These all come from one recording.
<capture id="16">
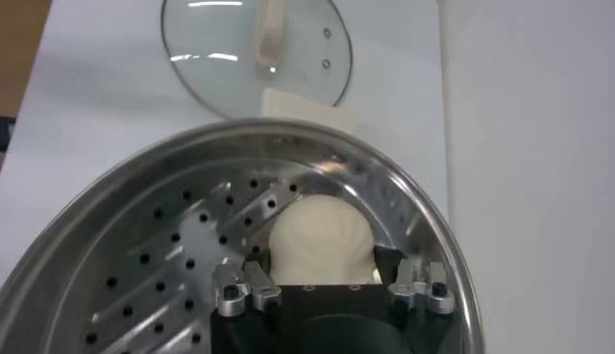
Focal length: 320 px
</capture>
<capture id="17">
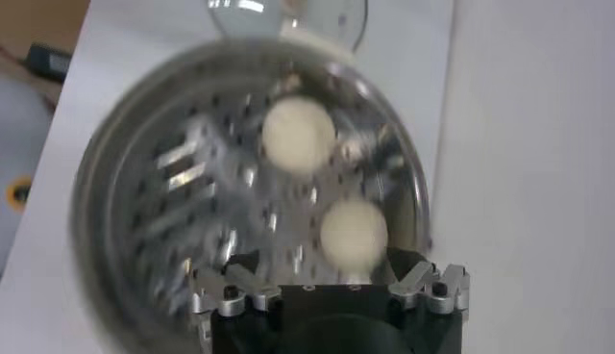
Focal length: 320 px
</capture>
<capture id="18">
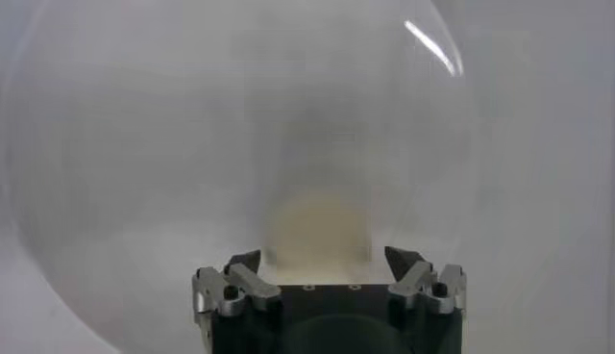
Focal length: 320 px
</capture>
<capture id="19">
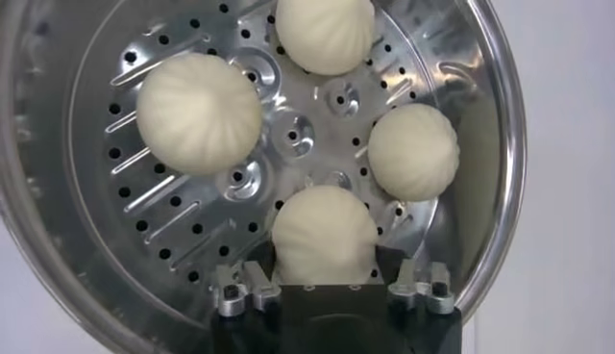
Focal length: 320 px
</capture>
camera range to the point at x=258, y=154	9.0 inches
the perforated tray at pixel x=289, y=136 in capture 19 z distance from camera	9.4 inches
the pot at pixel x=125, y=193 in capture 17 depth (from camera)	11.3 inches
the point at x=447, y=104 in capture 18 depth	10.0 inches
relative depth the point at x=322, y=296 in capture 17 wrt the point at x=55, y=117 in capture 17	-9.6 inches
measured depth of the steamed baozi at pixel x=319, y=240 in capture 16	8.9 inches
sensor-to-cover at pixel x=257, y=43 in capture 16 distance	17.9 inches
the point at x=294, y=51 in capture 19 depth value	9.0 inches
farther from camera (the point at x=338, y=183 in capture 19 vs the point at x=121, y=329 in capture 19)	the point at x=338, y=183 in capture 19
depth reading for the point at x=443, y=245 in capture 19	9.7 inches
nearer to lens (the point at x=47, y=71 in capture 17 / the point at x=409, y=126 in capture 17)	the point at x=409, y=126 in capture 17
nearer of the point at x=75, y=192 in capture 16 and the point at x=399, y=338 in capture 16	the point at x=399, y=338 in capture 16
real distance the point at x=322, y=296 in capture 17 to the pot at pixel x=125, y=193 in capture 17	8.7 inches
